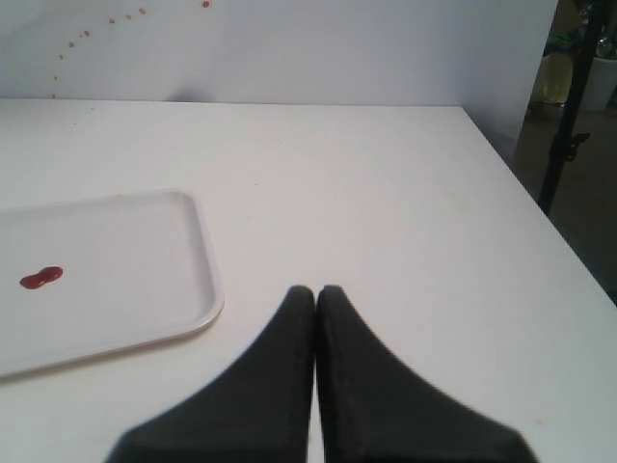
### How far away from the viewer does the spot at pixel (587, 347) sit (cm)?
It's roughly 34 centimeters from the lens.

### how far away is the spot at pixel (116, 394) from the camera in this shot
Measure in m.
0.30 meters from the camera.

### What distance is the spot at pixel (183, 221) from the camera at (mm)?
449 millimeters, roughly.

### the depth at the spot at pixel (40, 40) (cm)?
It's about 64 centimeters away.

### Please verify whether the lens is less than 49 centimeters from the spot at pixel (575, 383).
yes

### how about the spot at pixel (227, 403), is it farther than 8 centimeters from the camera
no

